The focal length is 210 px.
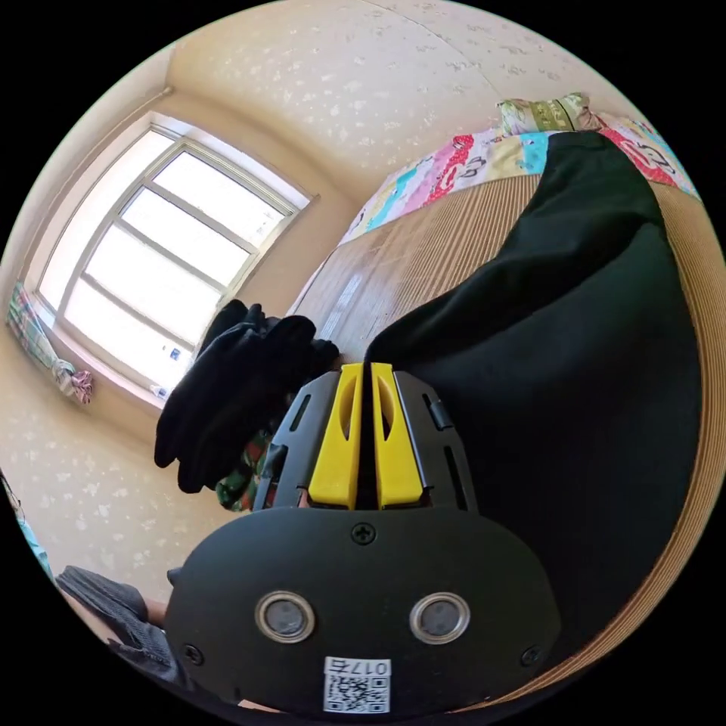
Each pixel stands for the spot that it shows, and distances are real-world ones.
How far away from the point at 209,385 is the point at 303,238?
125.9cm

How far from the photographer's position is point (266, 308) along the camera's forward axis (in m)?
1.146

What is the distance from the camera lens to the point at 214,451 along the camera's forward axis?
0.261 meters

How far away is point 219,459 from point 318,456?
0.304m

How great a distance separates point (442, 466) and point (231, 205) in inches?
70.26

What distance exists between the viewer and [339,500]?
0.189 feet

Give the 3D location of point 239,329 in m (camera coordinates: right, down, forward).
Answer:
(-0.183, -0.063, 0.280)

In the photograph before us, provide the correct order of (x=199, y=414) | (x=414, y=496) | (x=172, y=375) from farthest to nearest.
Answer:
(x=172, y=375), (x=199, y=414), (x=414, y=496)

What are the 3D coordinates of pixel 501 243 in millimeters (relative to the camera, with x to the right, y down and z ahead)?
(194, -180, 226)

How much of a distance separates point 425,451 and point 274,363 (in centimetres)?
26.7

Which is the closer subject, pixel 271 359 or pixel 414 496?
pixel 414 496

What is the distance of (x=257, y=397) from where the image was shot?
0.276 meters

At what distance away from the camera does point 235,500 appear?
0.264m

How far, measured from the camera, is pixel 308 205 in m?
1.110

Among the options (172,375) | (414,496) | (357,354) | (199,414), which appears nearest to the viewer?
(414,496)

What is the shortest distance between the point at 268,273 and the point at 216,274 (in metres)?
0.381

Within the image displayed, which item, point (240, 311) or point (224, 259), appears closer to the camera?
point (240, 311)

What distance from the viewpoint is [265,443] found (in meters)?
0.301

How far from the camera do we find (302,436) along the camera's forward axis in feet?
0.249

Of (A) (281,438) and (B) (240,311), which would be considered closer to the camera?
(A) (281,438)

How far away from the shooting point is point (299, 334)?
0.303 metres

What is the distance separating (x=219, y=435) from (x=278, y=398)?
0.107 m

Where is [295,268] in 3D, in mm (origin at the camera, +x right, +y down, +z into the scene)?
(-412, -635, 1170)
